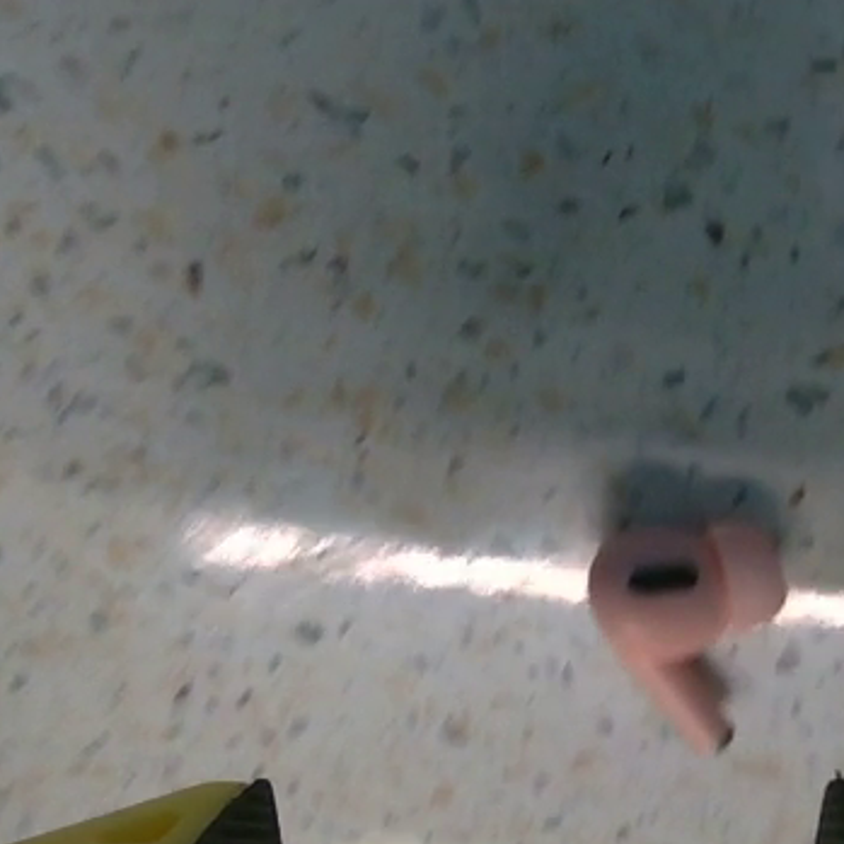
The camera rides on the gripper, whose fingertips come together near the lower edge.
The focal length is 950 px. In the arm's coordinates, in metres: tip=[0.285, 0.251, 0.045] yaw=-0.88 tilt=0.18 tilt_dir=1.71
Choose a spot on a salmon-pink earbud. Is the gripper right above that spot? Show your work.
Salmon-pink earbud: pixel (671, 591)
Going straight down, the gripper lands at: (583, 660)
Gap right in the image ≈ 0.011 m
Gap up in the image ≈ 0.016 m
Image right, in the arm's axes = (cos(yaw), sin(yaw)) = (cos(-0.88), sin(-0.88)) = (0.637, -0.771)
Image up, in the arm's axes = (-sin(yaw), cos(yaw)) = (0.771, 0.637)
Move = gap right · image right + gap up · image up = 0.011 · (0.637, -0.771) + 0.016 · (0.771, 0.637) = (0.019, 0.002) m
Target = tip + move = (0.285, 0.251) + (0.019, 0.002) = (0.304, 0.253) m
Length of the move = √(0.019² + 0.002²) = 0.019 m
Lined up (within 0.02 m)? 0.019 < 0.02, so yes
